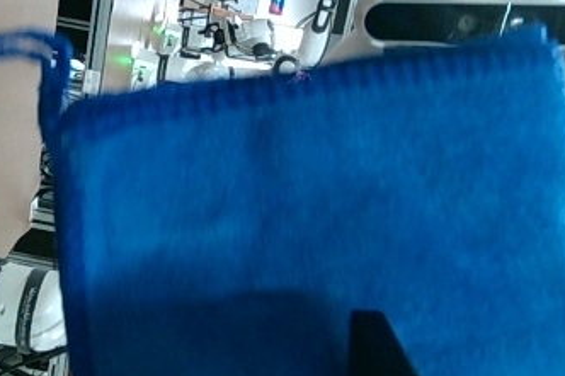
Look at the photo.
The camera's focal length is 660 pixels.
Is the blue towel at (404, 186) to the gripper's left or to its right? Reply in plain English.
Right, I think.
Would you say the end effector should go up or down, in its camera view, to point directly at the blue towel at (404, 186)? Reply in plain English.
Up.
